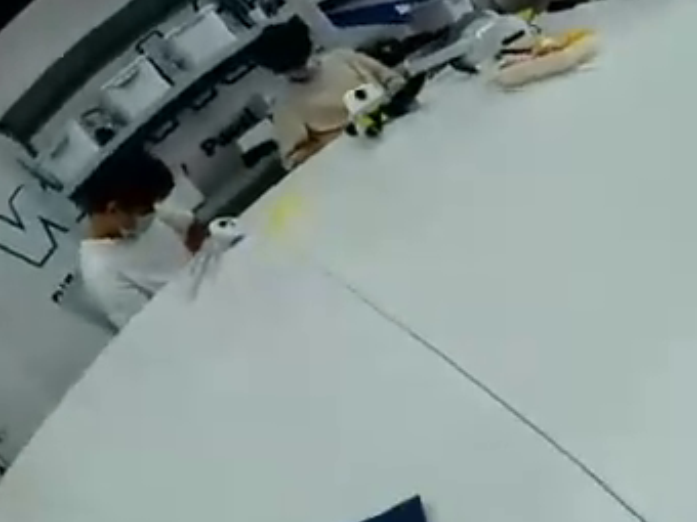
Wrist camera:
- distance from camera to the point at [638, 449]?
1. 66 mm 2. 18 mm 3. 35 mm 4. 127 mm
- 4.
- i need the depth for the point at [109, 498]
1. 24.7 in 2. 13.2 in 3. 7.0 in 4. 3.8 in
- 2.
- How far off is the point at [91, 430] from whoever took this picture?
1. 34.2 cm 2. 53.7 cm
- 2.
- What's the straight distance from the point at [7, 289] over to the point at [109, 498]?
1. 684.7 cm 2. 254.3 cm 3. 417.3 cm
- 2.
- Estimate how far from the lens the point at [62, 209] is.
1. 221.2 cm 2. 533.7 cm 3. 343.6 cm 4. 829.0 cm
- 1.
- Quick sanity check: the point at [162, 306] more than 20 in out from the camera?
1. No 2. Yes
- 2.
